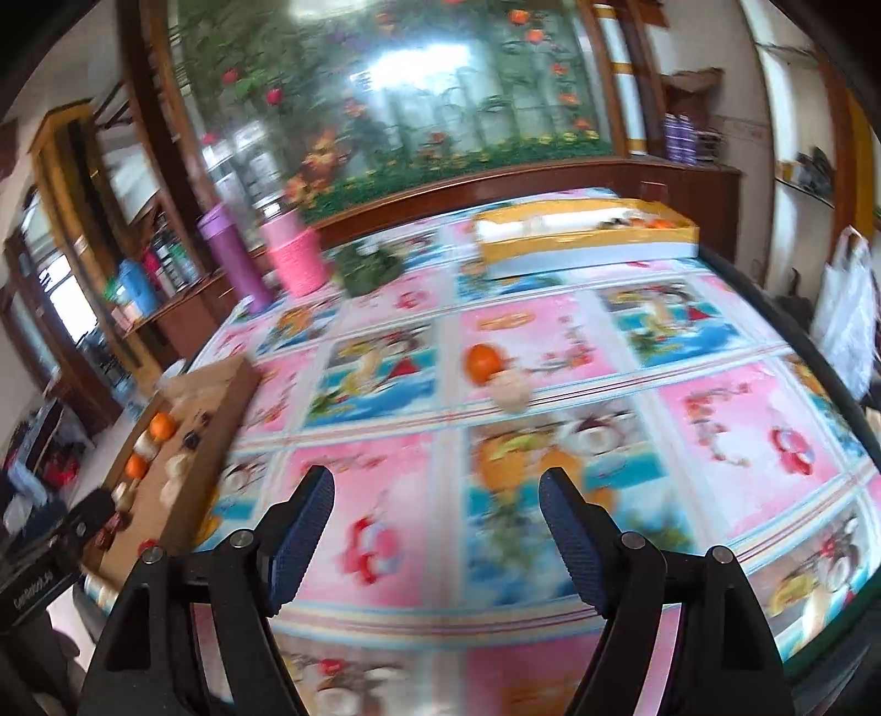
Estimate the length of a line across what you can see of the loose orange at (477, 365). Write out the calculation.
Real size ≈ 3.2 cm
Opposite edges: (466, 375), (498, 349)
Apparent size = √((498 - 466)² + (375 - 349)²) = 41 px
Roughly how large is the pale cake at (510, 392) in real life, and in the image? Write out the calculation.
Real size ≈ 3.2 cm
Opposite edges: (505, 369), (516, 413)
Apparent size = √((516 - 505)² + (413 - 369)²) = 45 px
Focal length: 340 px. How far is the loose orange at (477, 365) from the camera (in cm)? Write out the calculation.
Depth = focal length × real size / apparent size = 340 × 3.2 / 41 = 26.5 cm
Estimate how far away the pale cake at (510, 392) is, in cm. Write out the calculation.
Depth = focal length × real size / apparent size = 340 × 3.2 / 45 = 24.2 cm
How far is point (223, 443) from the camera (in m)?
0.282
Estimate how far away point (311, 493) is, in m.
0.092
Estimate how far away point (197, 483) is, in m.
0.233
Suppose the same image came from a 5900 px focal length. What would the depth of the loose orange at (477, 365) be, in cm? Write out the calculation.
Depth = focal length × real size / apparent size = 5900 × 3.2 / 41 = 460.5 cm
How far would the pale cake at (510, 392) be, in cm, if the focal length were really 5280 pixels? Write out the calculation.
Depth = focal length × real size / apparent size = 5280 × 3.2 / 45 = 375.5 cm
